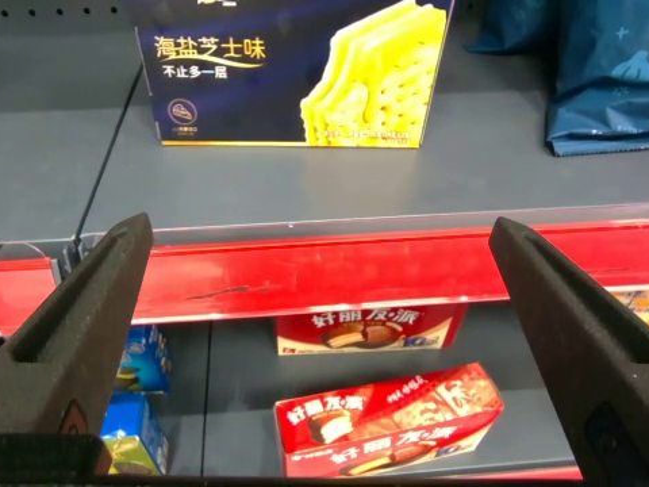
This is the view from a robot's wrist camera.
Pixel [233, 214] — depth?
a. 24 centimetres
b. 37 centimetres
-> a. 24 centimetres
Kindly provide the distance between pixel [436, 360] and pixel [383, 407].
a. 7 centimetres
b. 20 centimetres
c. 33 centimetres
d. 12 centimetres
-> b. 20 centimetres
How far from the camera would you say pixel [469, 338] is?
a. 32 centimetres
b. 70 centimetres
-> b. 70 centimetres
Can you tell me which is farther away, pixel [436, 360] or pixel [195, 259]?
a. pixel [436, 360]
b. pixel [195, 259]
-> a. pixel [436, 360]
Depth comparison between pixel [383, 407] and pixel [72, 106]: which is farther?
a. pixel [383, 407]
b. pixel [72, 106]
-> a. pixel [383, 407]
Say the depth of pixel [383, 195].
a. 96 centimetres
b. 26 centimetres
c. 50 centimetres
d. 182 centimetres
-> b. 26 centimetres
